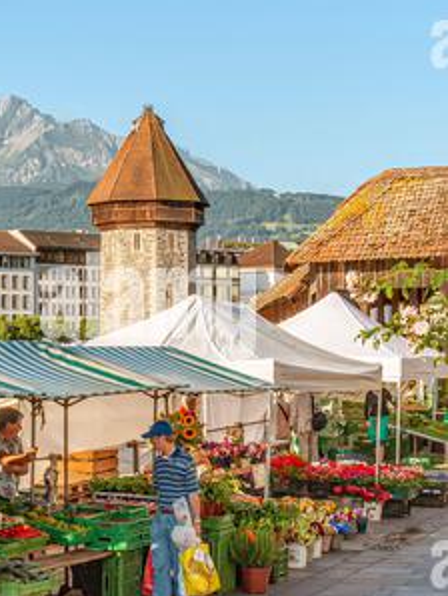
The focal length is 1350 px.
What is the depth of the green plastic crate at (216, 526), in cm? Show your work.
Endpoints: (202, 528), (234, 524)
Physical size ≈ 30.7 cm
Size in the image = sqrt((234 - 202)^2 + (528 - 524)^2) = 32 px
Depth = focal length * physical size / size in the image = 1350 * 30.7 / 32 = 1295.2 cm
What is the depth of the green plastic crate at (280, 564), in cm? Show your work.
Endpoints: (283, 546), (277, 582)
Physical size ≈ 36.6 cm
Size in the image = sqrt((283 - 277)^2 + (582 - 546)^2) = 36 px
Depth = focal length * physical size / size in the image = 1350 * 36.6 / 36 = 1372.5 cm
